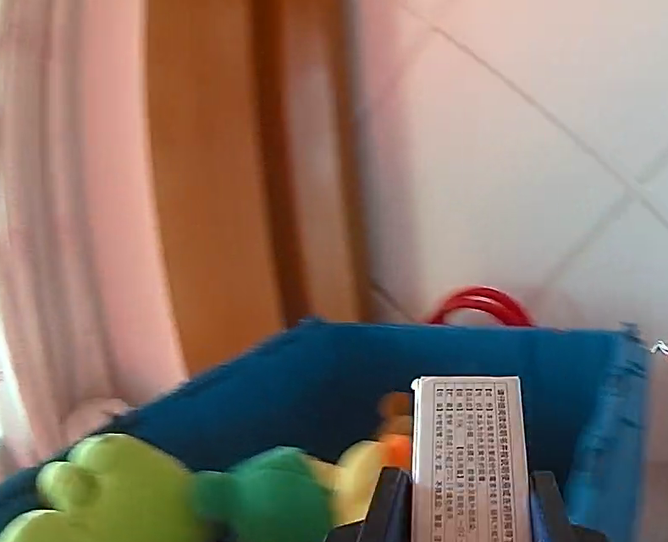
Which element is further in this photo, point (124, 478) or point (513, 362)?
point (513, 362)

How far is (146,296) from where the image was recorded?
128.1cm

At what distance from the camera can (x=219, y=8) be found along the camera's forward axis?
77.5 cm

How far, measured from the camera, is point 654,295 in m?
0.617

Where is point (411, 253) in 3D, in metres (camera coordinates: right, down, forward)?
(0.122, -0.028, 0.822)

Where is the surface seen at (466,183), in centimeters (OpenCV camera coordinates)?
(19.1, -13.3, 75.1)

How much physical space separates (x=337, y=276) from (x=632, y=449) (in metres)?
0.558

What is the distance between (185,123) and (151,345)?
67.0 cm

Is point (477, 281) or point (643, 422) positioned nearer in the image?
point (643, 422)

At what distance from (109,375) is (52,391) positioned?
231 mm

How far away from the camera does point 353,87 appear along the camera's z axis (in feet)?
2.715

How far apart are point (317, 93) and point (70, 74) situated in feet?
3.245

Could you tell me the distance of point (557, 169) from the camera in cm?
67.0

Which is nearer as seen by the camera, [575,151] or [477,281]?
[575,151]

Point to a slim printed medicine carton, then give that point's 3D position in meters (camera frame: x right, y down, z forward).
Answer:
(470, 517), at (0.028, 0.054, 0.102)

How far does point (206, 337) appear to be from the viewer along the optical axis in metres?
0.924

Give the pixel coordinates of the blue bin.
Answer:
(599, 390)

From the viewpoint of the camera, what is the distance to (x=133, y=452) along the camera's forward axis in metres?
0.345

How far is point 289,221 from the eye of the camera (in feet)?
2.677
